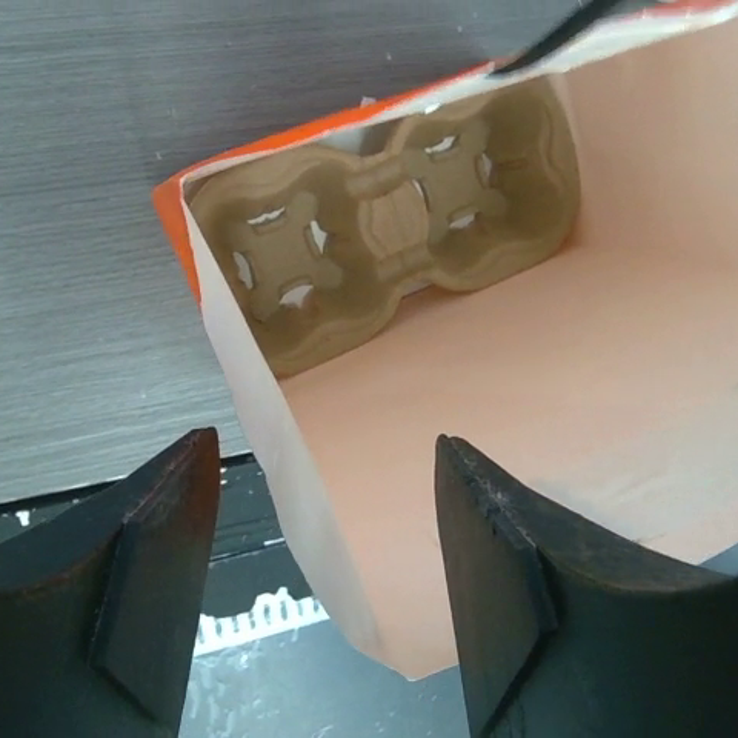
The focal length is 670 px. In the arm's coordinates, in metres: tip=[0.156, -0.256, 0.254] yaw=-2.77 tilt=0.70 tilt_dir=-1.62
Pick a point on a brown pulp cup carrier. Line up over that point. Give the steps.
Brown pulp cup carrier: at (337, 226)
Going straight down, the gripper lands at: (191, 305)
Offset right in the image ~ 0.075 m
Offset up in the image ~ 0.044 m
Image right, in the arm's axes = (cos(yaw), sin(yaw)) = (cos(-2.77), sin(-2.77)) = (-0.932, -0.363)
Image up, in the arm's axes = (-sin(yaw), cos(yaw)) = (0.363, -0.932)
Move = offset right * image right + offset up * image up = 0.075 * (-0.932, -0.363) + 0.044 * (0.363, -0.932) = (-0.054, -0.068) m
Target = tip + move = (0.156, -0.256) + (-0.054, -0.068) = (0.102, -0.324) m
Length of the move = sqrt((-0.054)**2 + (-0.068)**2) = 0.087 m
Already lined up (within 0.02 m)? 0.087 >= 0.02, so no
